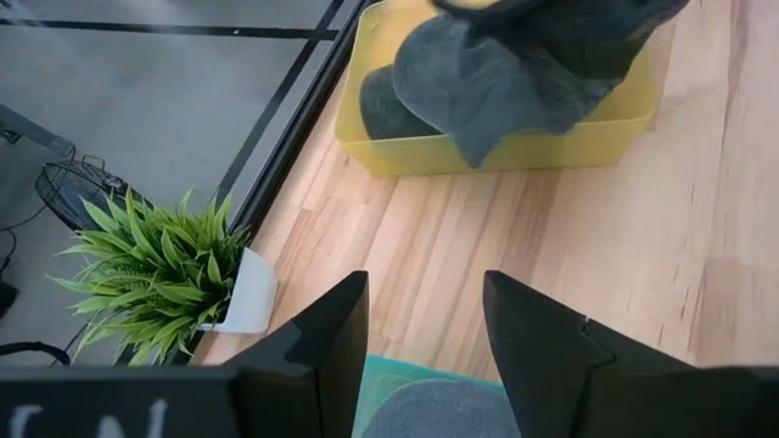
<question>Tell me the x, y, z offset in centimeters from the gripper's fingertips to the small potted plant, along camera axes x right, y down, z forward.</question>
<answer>-16.2, 2.1, 16.3</answer>
